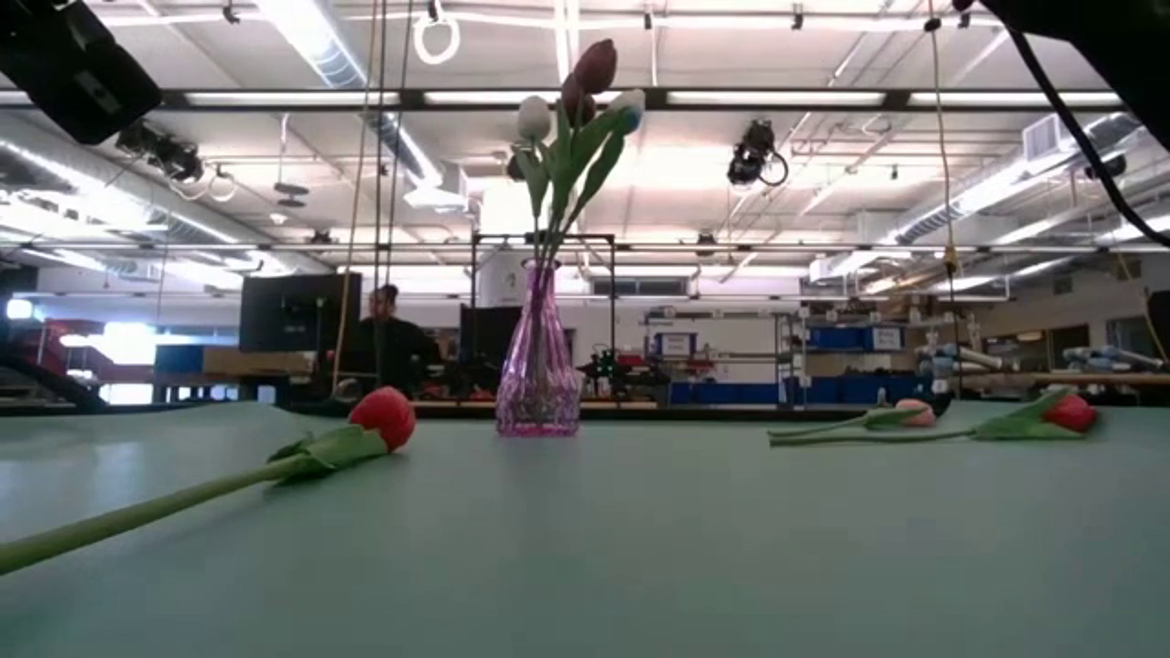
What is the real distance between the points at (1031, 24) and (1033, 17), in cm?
0.5
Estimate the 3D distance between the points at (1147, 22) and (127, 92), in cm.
62.3
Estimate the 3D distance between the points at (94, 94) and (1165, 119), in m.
0.661
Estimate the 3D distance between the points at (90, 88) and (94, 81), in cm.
0.5
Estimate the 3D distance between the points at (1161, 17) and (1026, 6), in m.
0.063
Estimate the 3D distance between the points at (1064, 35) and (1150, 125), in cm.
7.7
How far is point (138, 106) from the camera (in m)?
0.401
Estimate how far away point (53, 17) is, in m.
0.356
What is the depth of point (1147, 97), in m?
0.350
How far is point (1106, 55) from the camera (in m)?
0.348
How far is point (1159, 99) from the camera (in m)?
0.346
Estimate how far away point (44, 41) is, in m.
0.322
